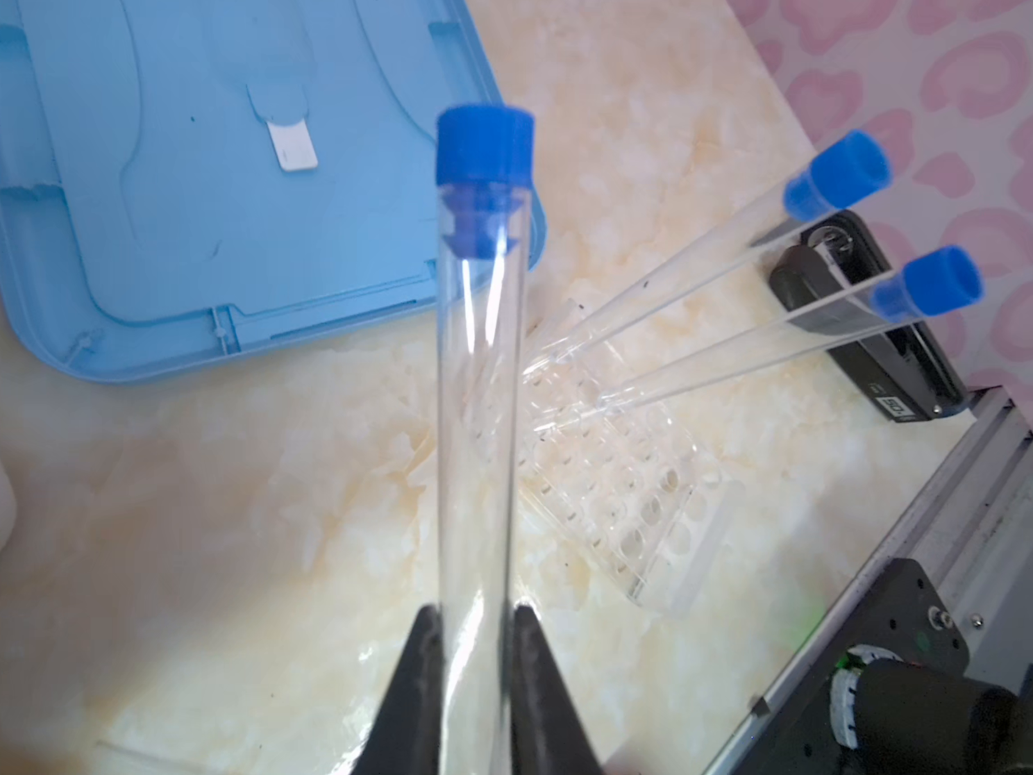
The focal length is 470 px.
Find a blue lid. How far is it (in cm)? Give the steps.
Location: (483, 143)
Endpoints: (436, 144), (532, 146)
Size in pixels = √((532 - 436)² + (146 - 144)²) = 96 px
Physical size ≈ 1.4 cm
Distance = focal length · physical size / size in pixels = 470 · 1.4 / 96 = 6.9 cm
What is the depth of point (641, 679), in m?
0.237
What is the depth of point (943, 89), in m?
0.368
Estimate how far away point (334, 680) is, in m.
0.194
